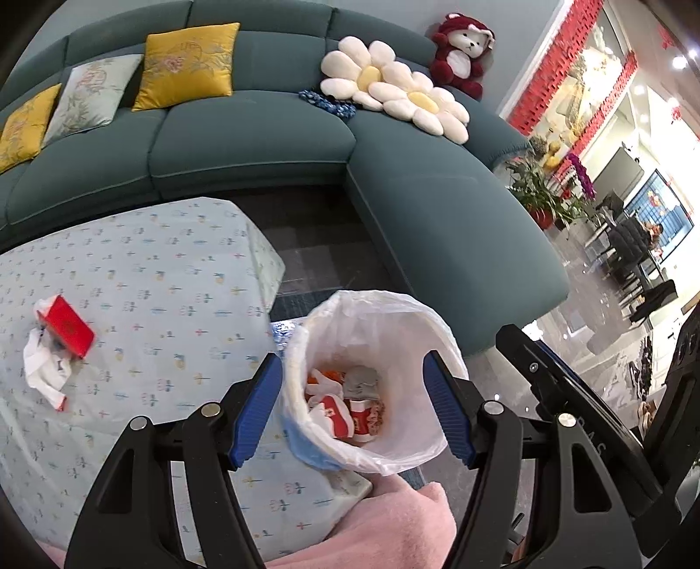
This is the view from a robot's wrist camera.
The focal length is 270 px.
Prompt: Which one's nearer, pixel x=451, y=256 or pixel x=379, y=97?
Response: pixel x=451, y=256

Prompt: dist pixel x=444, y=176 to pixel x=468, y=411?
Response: That's roughly 34.4 inches.

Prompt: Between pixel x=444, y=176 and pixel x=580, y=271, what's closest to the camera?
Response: Pixel x=444, y=176 is nearer the lens.

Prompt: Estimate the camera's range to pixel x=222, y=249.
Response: That's 15.4 inches.

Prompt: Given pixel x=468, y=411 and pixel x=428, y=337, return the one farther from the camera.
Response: Pixel x=428, y=337 is the farther one.

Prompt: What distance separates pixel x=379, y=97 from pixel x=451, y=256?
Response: They're about 36.5 inches apart.

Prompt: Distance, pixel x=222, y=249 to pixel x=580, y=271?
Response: That's roughly 120.9 inches.

